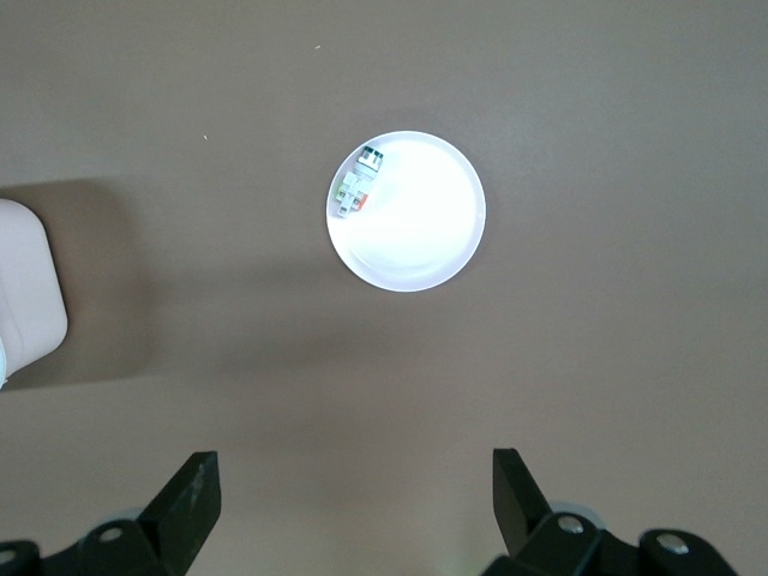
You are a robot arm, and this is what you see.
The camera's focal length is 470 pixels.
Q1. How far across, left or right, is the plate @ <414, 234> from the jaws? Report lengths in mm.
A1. right by 48

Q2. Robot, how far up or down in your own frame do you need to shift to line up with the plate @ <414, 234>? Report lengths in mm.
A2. up by 80

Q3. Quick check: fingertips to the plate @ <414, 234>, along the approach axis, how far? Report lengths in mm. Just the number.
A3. 407

